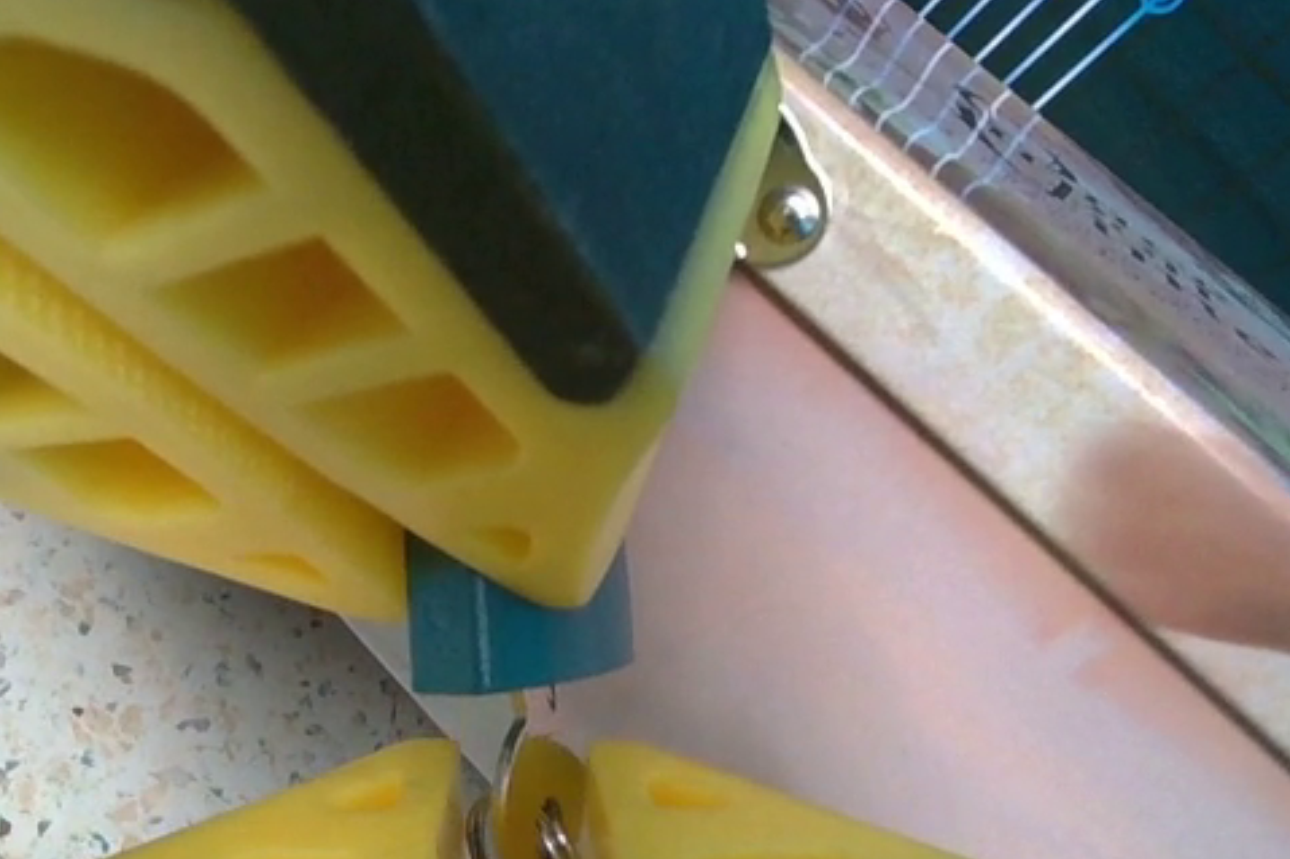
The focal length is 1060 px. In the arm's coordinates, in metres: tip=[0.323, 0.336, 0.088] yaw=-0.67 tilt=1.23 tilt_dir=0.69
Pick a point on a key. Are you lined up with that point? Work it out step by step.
Key: at (529, 795)
Spot straight below the gripper: (523, 792)
Gap right in the picture ≈ 0.001 m
Gap up in the picture ≈ -0.001 m
Picture right, in the arm's axes = (cos(yaw), sin(yaw)) = (cos(-0.67), sin(-0.67)) = (0.784, -0.621)
Picture up, in the arm's axes = (-sin(yaw), cos(yaw)) = (0.621, 0.784)
Move = gap right * picture right + gap up * picture up = 0.001 * (0.784, -0.621) + (-0.001) * (0.621, 0.784) = (0.000, -0.001) m
Goal = tip + move = (0.323, 0.336) + (0.000, -0.001) = (0.323, 0.335) m
Length of the move = sqrt(0.000^2 + (-0.001)^2) = 0.001 m
Lined up (within 0.02 m)? 0.001 < 0.02, so yes
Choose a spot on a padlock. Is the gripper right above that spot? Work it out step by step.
Padlock: at (507, 626)
Spot straight below the gripper: (523, 792)
Gap right in the picture ≈ -0.014 m
Gap up in the picture ≈ 0.002 m
Picture right, in the arm's axes = (cos(yaw), sin(yaw)) = (cos(-0.67), sin(-0.67)) = (0.784, -0.621)
Picture up, in the arm's axes = (-sin(yaw), cos(yaw)) = (0.621, 0.784)
Move = gap right * picture right + gap up * picture up = -0.014 * (0.784, -0.621) + 0.002 * (0.621, 0.784) = (-0.010, 0.010) m
Goal = tip + move = (0.323, 0.336) + (-0.010, 0.010) = (0.313, 0.346) m
Length of the move = sqrt((-0.010)^2 + 0.010^2) = 0.014 m
Lined up (within 0.02 m)? 0.014 < 0.02, so yes
